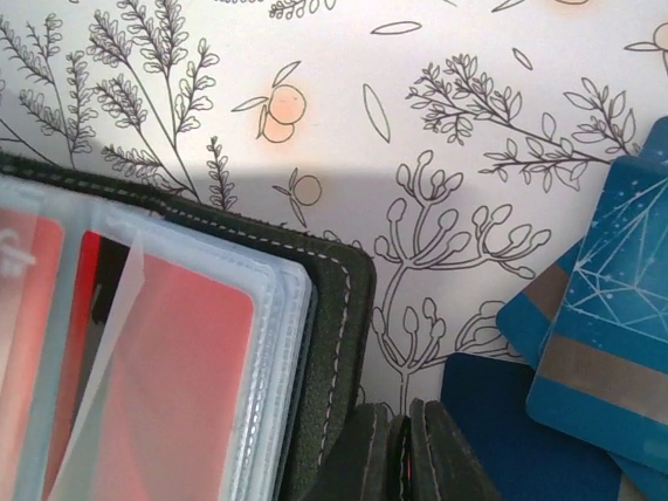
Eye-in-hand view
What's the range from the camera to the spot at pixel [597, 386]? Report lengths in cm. 8.8
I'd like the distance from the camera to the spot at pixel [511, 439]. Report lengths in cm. 9.8
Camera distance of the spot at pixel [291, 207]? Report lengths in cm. 11.7
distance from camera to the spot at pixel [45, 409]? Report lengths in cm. 12.0
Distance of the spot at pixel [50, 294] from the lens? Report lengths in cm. 11.8
